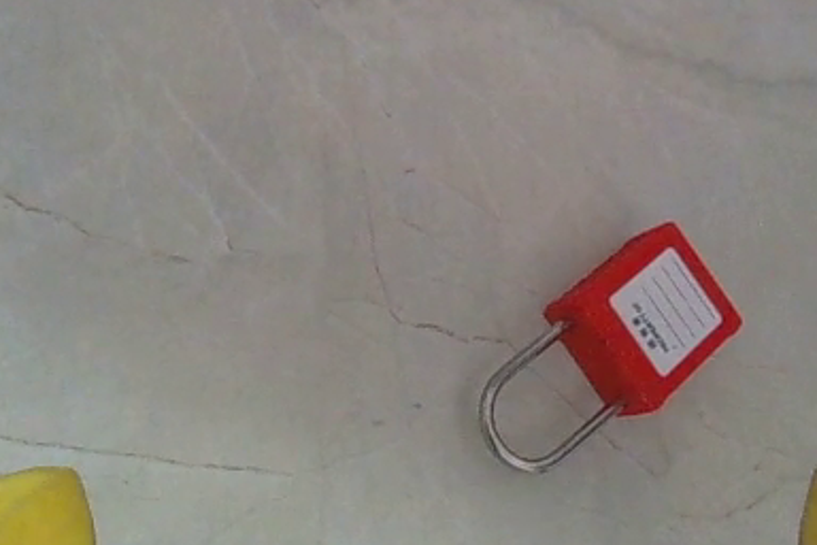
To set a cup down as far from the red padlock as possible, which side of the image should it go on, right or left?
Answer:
Left.
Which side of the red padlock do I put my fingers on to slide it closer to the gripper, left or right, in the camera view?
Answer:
Right.
